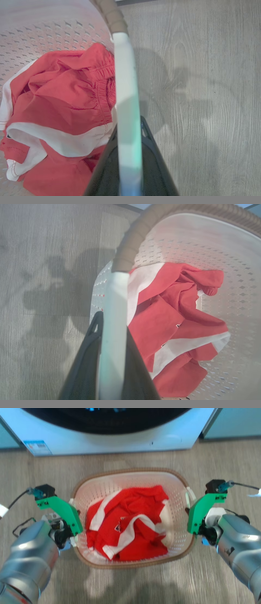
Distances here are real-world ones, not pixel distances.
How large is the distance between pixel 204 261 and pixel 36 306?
1.231 feet

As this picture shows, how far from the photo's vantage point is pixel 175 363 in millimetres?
230

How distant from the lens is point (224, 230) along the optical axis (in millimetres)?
144

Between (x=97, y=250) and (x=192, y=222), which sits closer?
(x=192, y=222)

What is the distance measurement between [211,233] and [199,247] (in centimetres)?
3.2

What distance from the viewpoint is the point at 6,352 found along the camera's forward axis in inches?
11.40

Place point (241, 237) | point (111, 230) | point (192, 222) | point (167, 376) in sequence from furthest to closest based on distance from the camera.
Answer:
point (111, 230), point (167, 376), point (241, 237), point (192, 222)

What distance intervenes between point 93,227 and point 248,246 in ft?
1.152

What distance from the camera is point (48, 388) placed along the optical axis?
339 mm

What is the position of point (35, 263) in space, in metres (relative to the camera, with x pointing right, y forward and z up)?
(-0.242, 0.308, 0.099)

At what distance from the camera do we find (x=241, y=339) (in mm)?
251

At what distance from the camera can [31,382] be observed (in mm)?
317

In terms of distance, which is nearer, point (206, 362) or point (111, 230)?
point (206, 362)

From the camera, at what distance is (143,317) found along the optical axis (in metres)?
0.193

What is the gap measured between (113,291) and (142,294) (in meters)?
0.124

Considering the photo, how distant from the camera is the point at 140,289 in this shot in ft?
0.626

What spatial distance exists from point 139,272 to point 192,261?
0.301 ft

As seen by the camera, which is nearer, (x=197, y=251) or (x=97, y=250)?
(x=197, y=251)

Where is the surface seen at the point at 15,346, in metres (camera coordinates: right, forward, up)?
(-0.286, 0.298, -0.112)

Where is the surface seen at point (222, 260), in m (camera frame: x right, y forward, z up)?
(0.138, 0.214, 0.063)

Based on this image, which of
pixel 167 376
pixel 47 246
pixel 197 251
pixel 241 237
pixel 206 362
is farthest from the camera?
pixel 47 246

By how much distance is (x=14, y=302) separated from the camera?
0.960ft

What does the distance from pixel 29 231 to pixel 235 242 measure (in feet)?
1.361
